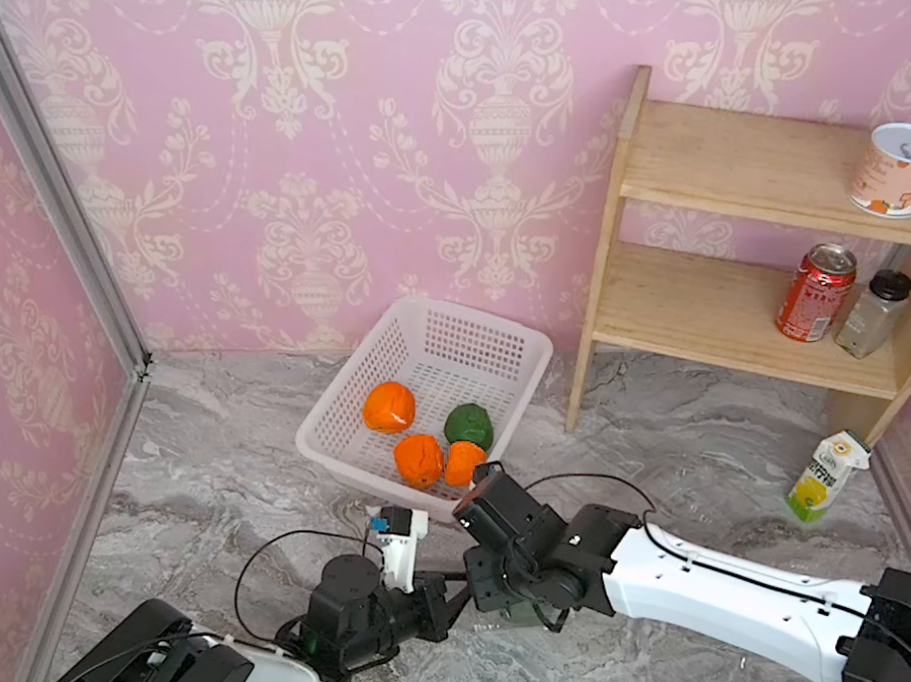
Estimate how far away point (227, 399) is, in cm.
117.6
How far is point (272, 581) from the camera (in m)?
0.972
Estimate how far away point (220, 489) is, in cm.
106.7
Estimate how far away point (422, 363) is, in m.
1.206
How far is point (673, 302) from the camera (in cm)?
100.2
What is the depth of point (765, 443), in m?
1.119
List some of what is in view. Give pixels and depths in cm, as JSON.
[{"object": "red soda can", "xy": [809, 305], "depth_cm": 89.8}, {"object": "wooden shelf", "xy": [817, 316], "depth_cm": 90.4}, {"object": "glass spice jar", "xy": [865, 330], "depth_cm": 89.8}, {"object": "green white juice carton", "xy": [836, 459], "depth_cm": 93.5}]
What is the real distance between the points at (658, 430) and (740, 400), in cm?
15.4
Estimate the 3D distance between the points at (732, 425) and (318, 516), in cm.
64.2
